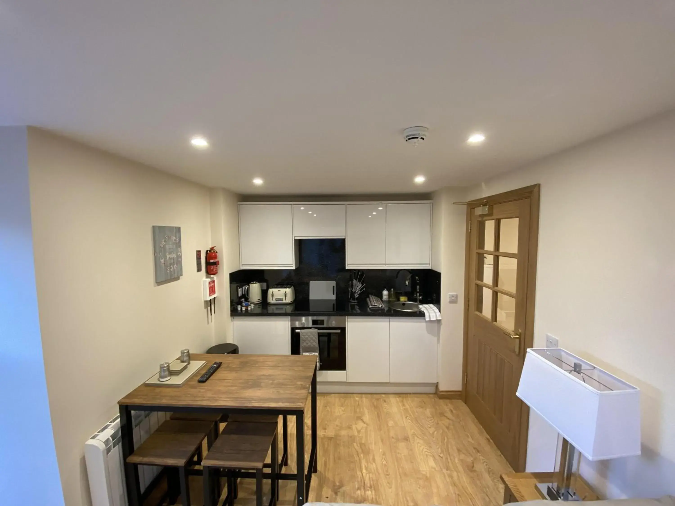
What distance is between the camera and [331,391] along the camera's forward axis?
3.31 m

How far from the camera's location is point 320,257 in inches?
147

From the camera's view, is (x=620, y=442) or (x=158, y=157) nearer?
(x=620, y=442)

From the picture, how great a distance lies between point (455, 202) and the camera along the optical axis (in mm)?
2945

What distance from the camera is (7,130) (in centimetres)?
119

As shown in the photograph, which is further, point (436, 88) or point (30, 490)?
point (30, 490)

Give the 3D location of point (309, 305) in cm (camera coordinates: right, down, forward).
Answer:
(-35, 64, 351)

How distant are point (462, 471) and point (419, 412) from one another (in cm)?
75

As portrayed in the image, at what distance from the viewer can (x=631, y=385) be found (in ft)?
3.73

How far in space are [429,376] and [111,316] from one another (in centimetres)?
296

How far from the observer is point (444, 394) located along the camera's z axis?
3123 millimetres

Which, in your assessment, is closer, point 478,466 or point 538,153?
point 538,153

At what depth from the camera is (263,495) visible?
196cm

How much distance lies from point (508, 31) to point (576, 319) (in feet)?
5.01

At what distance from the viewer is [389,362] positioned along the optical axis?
3.20 meters

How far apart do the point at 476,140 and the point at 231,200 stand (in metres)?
2.53

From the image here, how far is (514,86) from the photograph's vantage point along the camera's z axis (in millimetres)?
895

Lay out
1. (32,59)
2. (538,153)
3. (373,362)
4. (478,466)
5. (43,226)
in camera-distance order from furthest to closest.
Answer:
(373,362), (478,466), (538,153), (43,226), (32,59)

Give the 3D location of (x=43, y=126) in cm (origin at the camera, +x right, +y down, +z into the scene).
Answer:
(-124, -53, 121)

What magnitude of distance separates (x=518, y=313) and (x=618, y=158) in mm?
1130

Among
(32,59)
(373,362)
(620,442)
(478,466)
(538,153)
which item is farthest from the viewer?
(373,362)

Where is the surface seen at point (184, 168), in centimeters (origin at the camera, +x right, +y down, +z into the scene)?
(-108, -60, 203)

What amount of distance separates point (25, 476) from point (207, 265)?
1743 mm
